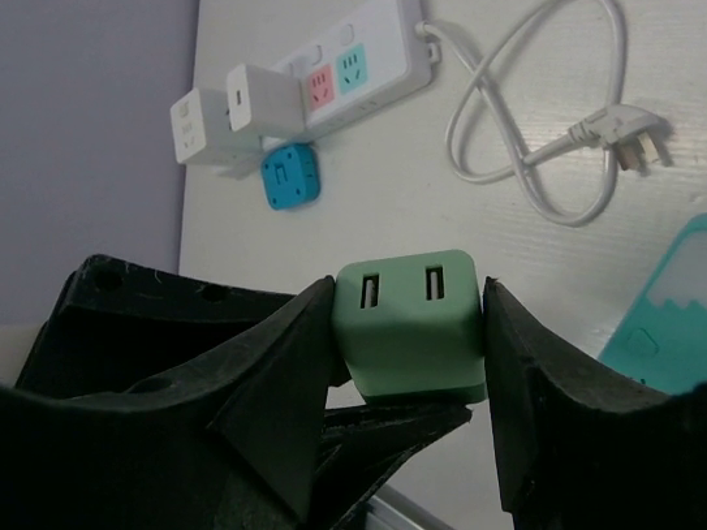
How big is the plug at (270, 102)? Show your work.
True size ≈ 6.2 cm
Endpoints: (228, 97), (302, 106)
Size in pixels = √((302 − 228)² + (106 − 97)²) = 75 px
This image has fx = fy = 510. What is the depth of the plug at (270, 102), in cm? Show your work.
Depth = focal length × true size / size in pixels = 510 × 6.2 / 75 = 42.2 cm
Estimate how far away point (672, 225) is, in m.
0.296
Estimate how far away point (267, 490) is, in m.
0.085
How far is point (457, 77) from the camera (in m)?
0.393
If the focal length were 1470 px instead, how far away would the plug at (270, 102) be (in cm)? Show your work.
Depth = focal length × true size / size in pixels = 1470 × 6.2 / 75 = 121.5 cm
